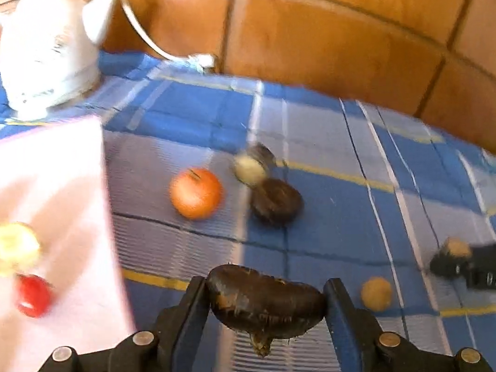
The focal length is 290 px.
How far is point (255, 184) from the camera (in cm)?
25.3
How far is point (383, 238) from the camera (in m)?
0.253
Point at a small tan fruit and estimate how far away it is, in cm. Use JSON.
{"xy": [376, 292], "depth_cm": 18.8}
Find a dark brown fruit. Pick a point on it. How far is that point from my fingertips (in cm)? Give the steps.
Where the fingertips would meet: pixel (265, 283), depth ≈ 13.1 cm
Dark brown fruit: pixel (265, 305), depth ≈ 9.1 cm
Forward = object depth - fingertip depth = 9.1 - 13.1 = -4.0 cm
Right of the fingertips ≈ 0.0 cm
Down from the fingertips ≈ -0.3 cm
Distance = √(forward² + right² + down²) = √((-4.0)² + 0.0² + (-0.3)²) = 4.0 cm
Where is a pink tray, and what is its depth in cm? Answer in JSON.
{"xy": [50, 182], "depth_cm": 20.3}
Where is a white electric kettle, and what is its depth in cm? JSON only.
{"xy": [41, 66], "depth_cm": 23.0}
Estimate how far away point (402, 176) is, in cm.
33.4
